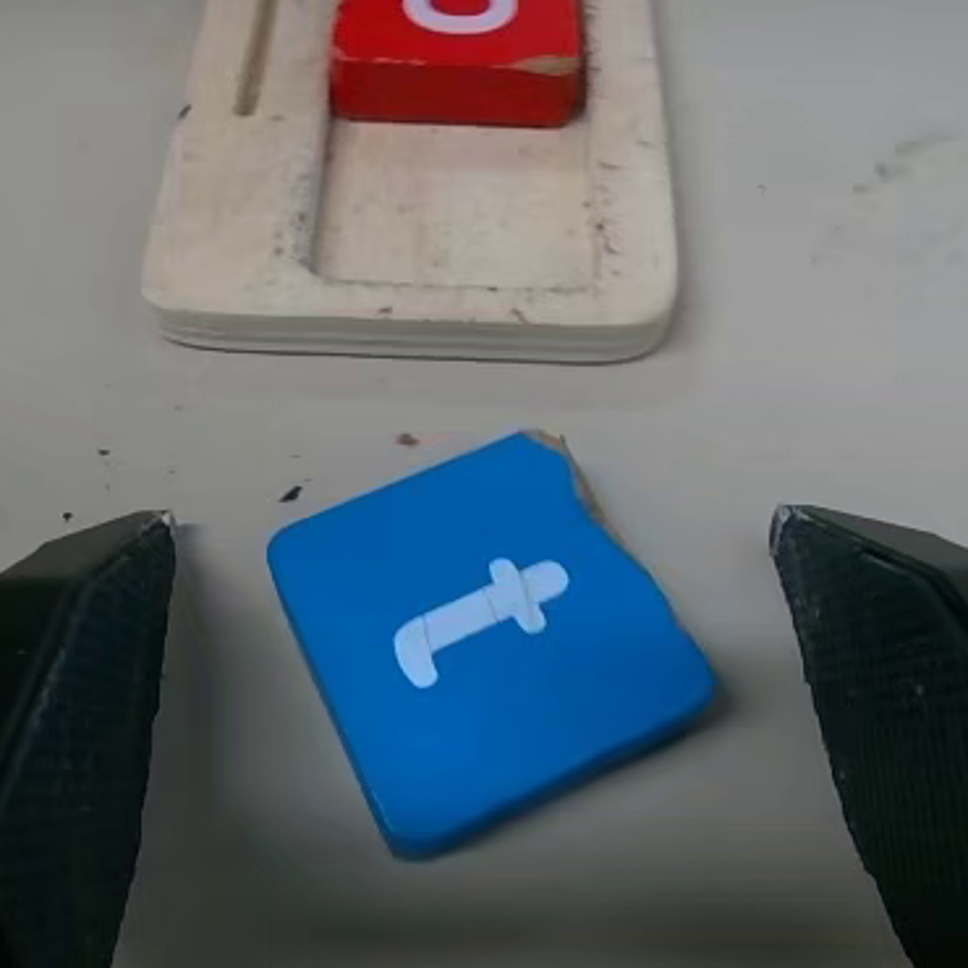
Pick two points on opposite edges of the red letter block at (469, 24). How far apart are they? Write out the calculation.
Real span ≈ 3.1 cm
Opposite edges: (339, 20), (580, 29)
Span in the image = sqrt((580 - 339)^2 + (29 - 20)^2) = 241 px
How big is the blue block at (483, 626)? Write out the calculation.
Real span ≈ 3.2 cm
Opposite edges: (411, 480), (564, 787)
Span in the image = sqrt((564 - 411)^2 + (787 - 480)^2) = 343 px
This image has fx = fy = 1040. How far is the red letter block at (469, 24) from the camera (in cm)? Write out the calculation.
Distance from the camera = focal length * real span / span in the image = 1040 * 3.1 / 241 = 13.4 cm
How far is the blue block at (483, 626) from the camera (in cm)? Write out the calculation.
Distance from the camera = focal length * real span / span in the image = 1040 * 3.2 / 343 = 9.7 cm
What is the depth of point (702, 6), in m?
0.144
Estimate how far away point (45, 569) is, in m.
0.082
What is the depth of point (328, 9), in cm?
14.2
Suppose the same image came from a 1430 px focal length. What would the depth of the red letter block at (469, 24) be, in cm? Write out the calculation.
Distance from the camera = focal length * real span / span in the image = 1430 * 3.1 / 241 = 18.4 cm
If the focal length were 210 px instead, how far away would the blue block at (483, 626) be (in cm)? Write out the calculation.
Distance from the camera = focal length * real span / span in the image = 210 * 3.2 / 343 = 2.0 cm
